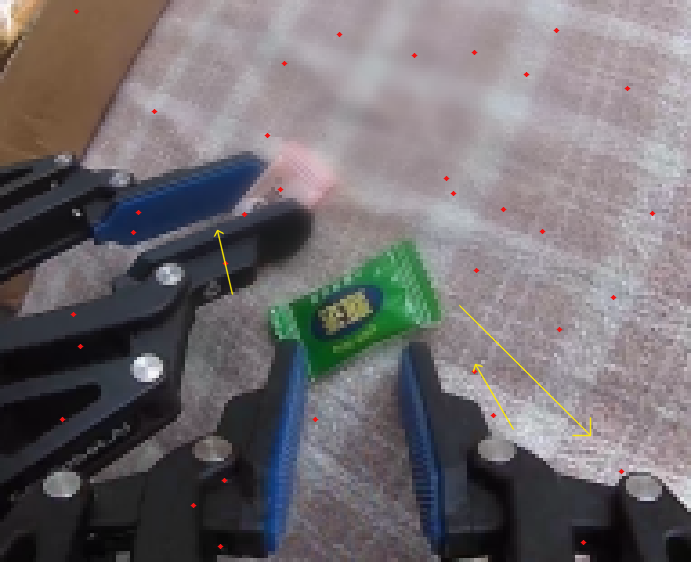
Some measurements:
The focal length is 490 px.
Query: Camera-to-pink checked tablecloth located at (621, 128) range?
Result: approx. 11.7 cm
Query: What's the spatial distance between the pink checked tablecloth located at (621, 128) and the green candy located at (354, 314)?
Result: approx. 9.1 cm
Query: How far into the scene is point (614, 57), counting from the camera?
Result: approx. 11.9 cm
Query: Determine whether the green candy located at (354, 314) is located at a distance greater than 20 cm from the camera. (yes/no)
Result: no
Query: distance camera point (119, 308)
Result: approx. 10.4 cm
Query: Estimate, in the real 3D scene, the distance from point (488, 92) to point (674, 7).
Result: approx. 7.2 cm
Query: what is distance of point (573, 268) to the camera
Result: approx. 11.7 cm
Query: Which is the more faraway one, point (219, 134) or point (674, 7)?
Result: point (219, 134)
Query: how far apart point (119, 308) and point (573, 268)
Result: approx. 11.1 cm
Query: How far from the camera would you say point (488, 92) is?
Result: approx. 13.5 cm
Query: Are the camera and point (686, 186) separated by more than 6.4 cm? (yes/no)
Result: yes
